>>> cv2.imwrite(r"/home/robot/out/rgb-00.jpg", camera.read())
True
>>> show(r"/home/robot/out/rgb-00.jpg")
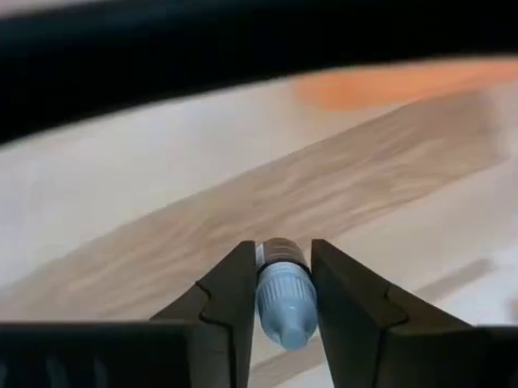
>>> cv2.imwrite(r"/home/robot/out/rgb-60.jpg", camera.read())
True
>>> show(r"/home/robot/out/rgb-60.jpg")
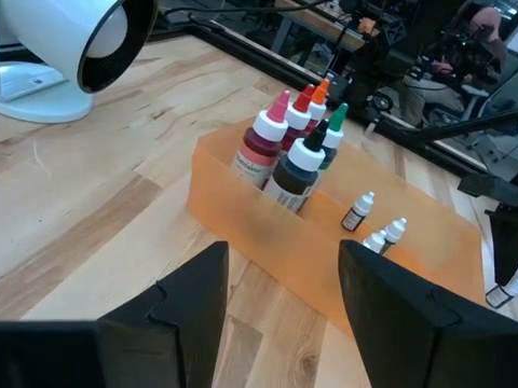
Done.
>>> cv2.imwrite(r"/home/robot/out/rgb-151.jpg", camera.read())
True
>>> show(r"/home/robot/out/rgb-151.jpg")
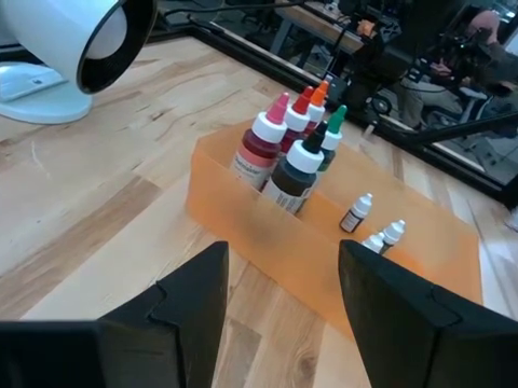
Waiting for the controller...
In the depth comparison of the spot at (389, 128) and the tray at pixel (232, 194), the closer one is the tray at pixel (232, 194).
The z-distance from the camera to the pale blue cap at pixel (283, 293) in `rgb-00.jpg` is 92 millimetres.
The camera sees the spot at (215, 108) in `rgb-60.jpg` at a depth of 530 millimetres.
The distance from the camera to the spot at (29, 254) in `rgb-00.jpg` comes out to 173 millimetres.
